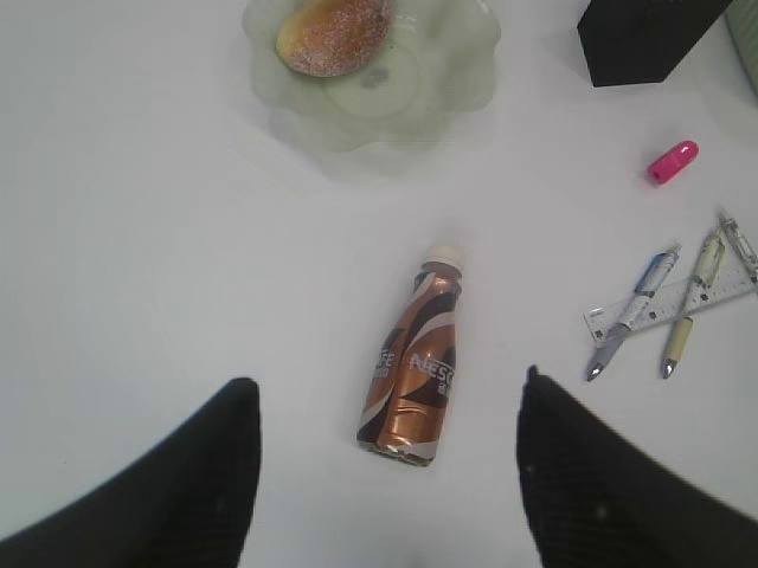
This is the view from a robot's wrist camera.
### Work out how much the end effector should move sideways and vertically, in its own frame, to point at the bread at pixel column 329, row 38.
1.8 in left, then 2.9 in up

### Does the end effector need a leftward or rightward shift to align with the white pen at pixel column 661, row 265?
right

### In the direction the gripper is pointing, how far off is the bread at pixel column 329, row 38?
16.6 in

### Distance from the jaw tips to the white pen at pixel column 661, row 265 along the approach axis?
14.3 in

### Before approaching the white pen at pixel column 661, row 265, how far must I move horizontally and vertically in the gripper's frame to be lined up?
9.2 in right, then 4.2 in down

